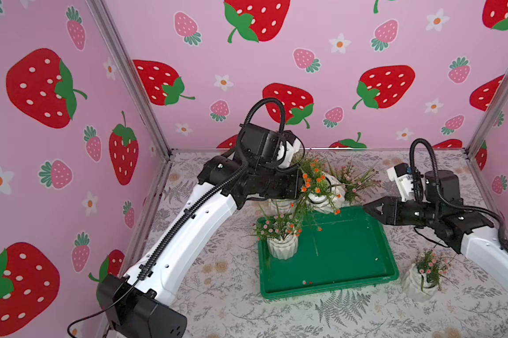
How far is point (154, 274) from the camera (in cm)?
43.3
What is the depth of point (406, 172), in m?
0.752
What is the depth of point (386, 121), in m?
1.182
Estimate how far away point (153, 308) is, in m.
0.405
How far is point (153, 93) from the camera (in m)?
1.074
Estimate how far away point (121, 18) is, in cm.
88.1
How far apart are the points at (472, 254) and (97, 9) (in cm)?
104.9
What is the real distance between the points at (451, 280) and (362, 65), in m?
0.694
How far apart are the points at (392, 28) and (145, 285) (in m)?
0.890
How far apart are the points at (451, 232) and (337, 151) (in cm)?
68.4
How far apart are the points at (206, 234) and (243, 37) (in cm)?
67.8
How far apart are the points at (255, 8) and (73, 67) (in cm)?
47.9
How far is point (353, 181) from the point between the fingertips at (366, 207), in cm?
15.5
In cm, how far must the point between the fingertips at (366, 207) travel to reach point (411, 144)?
20.3
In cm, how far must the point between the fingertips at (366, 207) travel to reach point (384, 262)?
21.6
